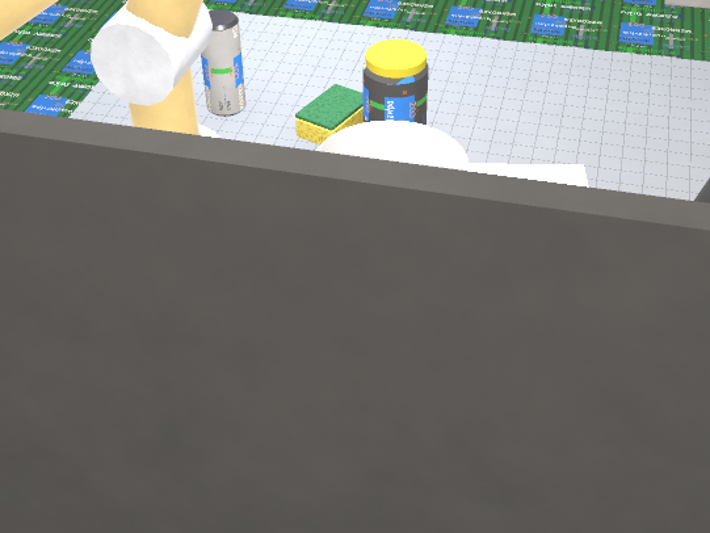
Operator: I want to know how far the can at <223, 66> is from the camera. Use m.
Robot: 1.33 metres
Operator: Along the camera's depth axis, how much farther is the spot at pixel <295, 45> than the jar at <395, 82>, in m?
Robot: 0.29 metres
Operator: How much is the distance from the spot at pixel <246, 57> to the sponge at <330, 113>, in m?
Robot: 0.25 metres
Operator: Compute the depth difference, the sponge at <330, 113> minus the spot at pixel <294, 323>. Use m.
Robot: 0.77 metres
